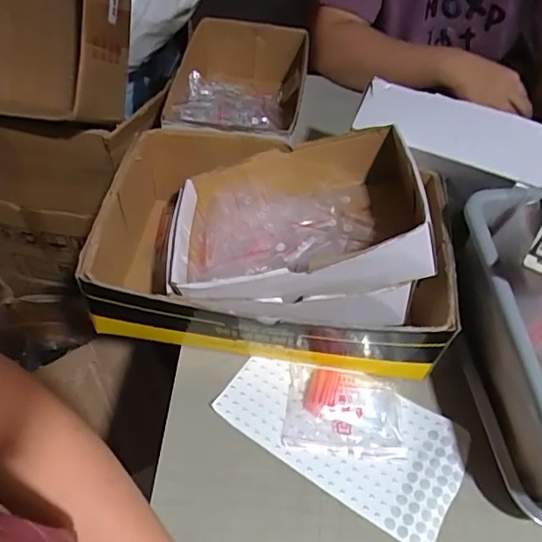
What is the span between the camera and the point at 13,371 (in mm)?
361

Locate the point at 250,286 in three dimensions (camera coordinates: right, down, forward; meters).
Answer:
(-0.018, 0.014, 0.470)

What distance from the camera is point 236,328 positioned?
48.0cm

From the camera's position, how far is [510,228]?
1.687 ft

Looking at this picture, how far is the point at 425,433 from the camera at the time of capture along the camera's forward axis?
0.511 m

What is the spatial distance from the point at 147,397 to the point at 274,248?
587 mm

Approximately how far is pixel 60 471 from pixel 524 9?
982mm

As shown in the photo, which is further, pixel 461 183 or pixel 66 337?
pixel 66 337

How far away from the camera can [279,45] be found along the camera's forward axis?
80.5 cm

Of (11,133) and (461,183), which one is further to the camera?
(11,133)

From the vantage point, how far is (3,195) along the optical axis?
80.8 centimetres

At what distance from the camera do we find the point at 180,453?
1.608 feet

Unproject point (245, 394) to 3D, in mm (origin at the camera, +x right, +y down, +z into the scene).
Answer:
(-26, 124, 527)

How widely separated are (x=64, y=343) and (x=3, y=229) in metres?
0.270

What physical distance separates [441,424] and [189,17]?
71.6cm

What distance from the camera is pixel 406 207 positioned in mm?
530

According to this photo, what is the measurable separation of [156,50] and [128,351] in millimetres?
545

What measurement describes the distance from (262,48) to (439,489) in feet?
2.152

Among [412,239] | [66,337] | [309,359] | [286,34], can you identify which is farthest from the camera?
[66,337]

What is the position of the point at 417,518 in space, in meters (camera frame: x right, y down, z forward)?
(0.129, 0.218, 0.462)

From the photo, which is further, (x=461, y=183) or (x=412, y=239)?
(x=461, y=183)

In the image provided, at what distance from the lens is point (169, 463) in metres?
0.485

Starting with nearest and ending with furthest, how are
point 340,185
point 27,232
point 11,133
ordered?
point 340,185, point 11,133, point 27,232
